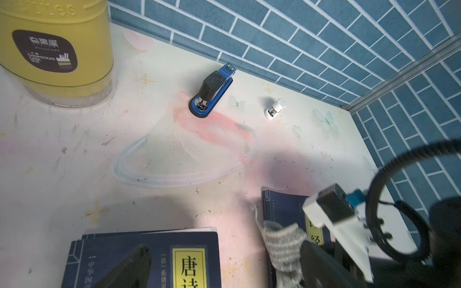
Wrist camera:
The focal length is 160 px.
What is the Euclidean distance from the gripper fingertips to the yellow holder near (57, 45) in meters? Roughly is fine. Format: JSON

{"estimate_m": 0.22}

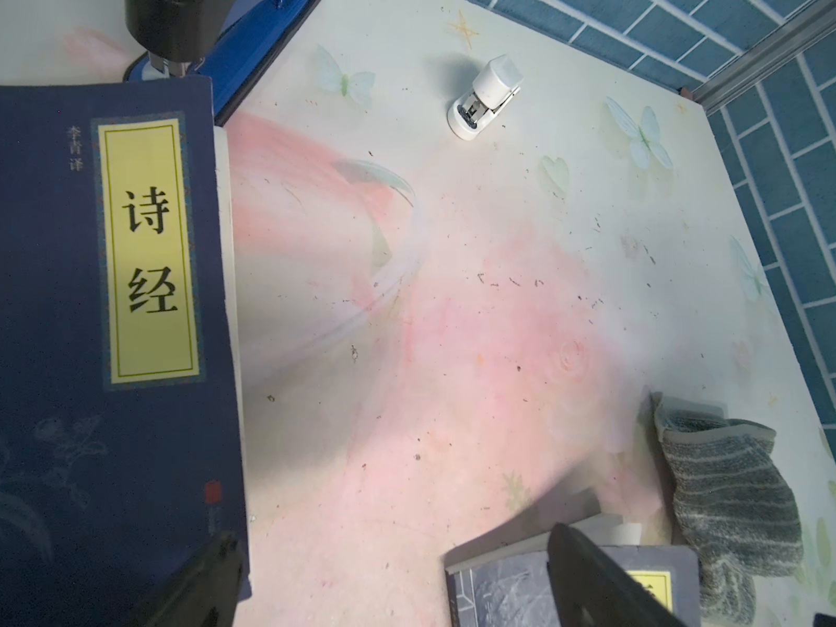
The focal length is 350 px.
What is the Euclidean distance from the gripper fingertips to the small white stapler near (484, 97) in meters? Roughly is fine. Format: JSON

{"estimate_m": 0.25}

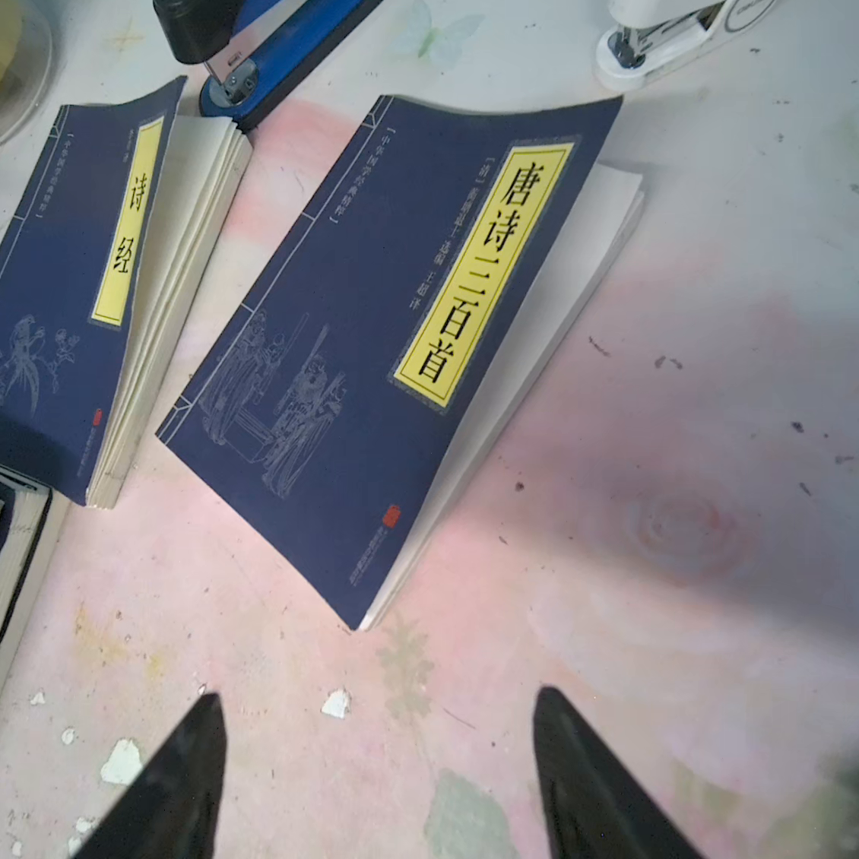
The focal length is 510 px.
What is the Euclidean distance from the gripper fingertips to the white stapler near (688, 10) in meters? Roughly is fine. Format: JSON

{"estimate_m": 0.25}

